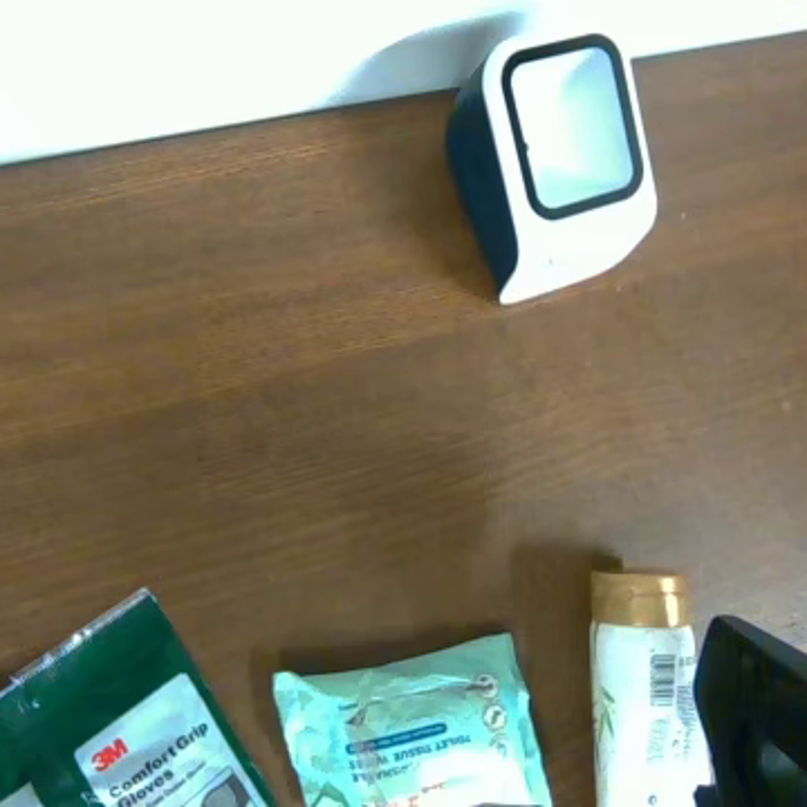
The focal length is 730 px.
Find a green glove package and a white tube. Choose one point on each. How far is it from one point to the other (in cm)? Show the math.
Green glove package: at (409, 731), depth ≈ 34.0 cm
White tube: at (651, 752), depth ≈ 35.5 cm
Gap in the image plane ≈ 12.2 cm
Depth gap = 35.5 - 34.0 = 1.5 cm
Straight-line distance = √(gap in the image plane² + depth gap²) = √(12.2² + 1.5²) = 12.3 cm
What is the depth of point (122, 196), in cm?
39.9
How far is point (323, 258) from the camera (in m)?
0.414
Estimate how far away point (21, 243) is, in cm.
38.3
